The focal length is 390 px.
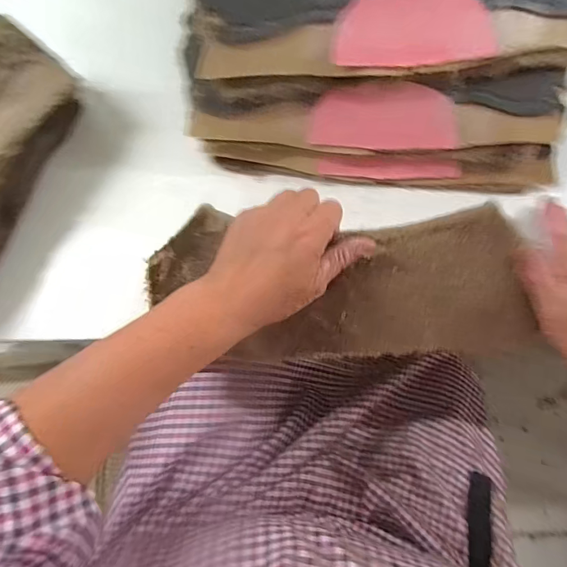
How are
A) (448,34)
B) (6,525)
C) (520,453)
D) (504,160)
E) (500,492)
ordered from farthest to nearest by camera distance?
(520,453), (500,492), (504,160), (448,34), (6,525)

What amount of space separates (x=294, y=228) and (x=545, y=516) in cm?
105.8

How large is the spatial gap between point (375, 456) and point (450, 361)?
0.181m

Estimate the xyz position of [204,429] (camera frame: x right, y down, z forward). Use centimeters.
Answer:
(-8.3, 15.3, 40.6)

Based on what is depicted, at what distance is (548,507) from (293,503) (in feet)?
2.773

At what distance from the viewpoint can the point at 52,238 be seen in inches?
15.97

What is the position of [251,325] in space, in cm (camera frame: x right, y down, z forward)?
(-2.4, 3.1, 28.7)

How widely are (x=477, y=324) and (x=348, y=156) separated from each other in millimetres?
199

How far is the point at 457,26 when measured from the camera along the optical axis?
0.322 m

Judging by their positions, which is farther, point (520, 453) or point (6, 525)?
point (520, 453)

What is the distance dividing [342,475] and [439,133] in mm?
376

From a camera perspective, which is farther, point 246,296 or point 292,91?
point 292,91

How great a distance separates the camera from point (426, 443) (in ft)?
1.614

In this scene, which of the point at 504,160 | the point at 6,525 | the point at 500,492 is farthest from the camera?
the point at 500,492

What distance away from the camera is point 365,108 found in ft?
1.155

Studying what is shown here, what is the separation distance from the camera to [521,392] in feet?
3.291

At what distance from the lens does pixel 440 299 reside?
33.5 cm

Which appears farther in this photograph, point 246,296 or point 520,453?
point 520,453

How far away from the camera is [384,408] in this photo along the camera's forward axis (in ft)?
1.795

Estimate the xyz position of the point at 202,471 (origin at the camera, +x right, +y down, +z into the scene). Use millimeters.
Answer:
(-83, 195, 402)

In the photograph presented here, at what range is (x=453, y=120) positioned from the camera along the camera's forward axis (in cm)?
35.5

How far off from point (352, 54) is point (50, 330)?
1.283 ft

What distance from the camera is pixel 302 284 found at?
0.934ft
